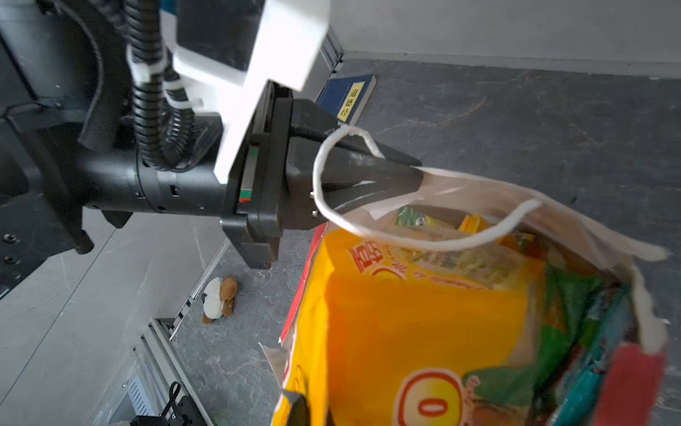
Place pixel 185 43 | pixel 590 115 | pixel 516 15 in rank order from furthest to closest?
pixel 516 15 > pixel 590 115 > pixel 185 43

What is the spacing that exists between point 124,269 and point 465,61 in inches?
28.93

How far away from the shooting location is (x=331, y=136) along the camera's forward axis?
172 millimetres

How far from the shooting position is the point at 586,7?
1.468ft

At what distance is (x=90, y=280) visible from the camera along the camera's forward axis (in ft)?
1.86

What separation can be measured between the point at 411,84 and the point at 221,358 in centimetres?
58.3

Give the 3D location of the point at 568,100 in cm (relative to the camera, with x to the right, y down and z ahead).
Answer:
(30.3, -13.8, 46.8)

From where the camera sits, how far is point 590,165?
16.50 inches

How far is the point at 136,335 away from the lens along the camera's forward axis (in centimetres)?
66.3

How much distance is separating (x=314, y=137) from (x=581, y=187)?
381mm

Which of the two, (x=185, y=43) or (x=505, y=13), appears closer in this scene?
(x=185, y=43)

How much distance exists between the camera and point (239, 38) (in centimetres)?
10.0

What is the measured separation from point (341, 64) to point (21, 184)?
713 mm

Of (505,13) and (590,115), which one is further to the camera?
(505,13)

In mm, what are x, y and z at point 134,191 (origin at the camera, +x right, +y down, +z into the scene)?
(-116, -11, 172)

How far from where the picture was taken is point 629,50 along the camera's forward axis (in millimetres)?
460

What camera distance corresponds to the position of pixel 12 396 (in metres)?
0.52
